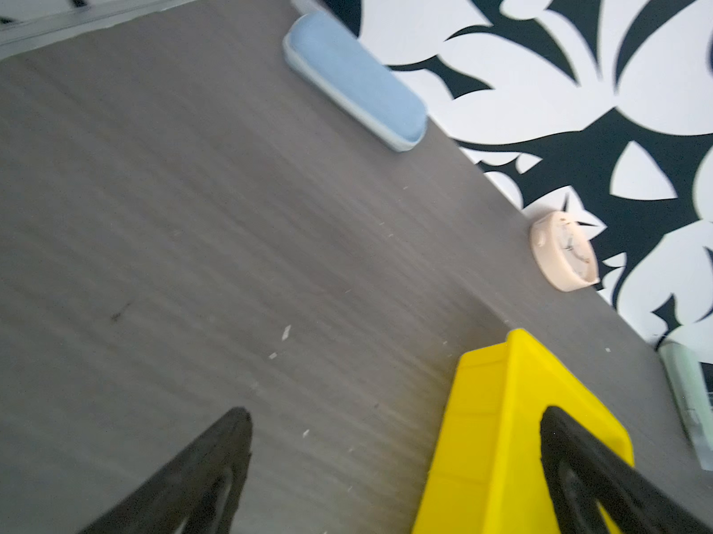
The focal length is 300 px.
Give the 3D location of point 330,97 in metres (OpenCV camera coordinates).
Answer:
(-0.028, -0.183, 0.346)

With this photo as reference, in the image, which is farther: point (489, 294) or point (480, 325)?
point (489, 294)

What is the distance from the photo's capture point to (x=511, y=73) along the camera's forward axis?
0.40m

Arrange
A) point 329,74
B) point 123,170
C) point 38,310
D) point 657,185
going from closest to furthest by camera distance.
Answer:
point 38,310
point 123,170
point 329,74
point 657,185

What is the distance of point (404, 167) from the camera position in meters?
0.37

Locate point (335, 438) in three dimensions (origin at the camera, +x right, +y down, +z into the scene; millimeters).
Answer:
(-14, 116, 222)

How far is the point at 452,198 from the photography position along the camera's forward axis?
15.77 inches

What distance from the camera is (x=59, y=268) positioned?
0.616 feet

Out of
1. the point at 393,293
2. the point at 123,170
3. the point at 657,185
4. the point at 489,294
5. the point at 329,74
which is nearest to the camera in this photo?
the point at 123,170

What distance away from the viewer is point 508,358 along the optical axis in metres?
0.24

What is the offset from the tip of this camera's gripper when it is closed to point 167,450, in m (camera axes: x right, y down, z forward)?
(-0.113, 0.047, 0.086)

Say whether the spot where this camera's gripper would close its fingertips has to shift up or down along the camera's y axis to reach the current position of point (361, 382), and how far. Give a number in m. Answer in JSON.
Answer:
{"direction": "down", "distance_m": 0.038}

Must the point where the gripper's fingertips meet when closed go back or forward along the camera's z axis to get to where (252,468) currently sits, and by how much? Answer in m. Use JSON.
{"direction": "forward", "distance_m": 0.099}

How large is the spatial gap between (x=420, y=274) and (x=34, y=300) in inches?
10.97

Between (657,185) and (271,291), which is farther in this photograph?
(657,185)

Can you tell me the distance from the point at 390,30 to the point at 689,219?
538mm

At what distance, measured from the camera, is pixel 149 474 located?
0.571 ft

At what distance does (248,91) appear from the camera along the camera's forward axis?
0.975 ft

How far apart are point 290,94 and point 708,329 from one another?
832 mm

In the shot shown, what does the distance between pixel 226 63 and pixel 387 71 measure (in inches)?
6.73

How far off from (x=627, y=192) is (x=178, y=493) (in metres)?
0.61

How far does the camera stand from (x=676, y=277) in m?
0.48

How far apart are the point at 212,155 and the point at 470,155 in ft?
1.32

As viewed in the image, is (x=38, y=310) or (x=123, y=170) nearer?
(x=38, y=310)

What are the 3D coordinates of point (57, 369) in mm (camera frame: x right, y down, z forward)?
(-154, 49, 173)

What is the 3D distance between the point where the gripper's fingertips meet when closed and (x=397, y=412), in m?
0.17

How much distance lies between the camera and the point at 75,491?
0.529 feet
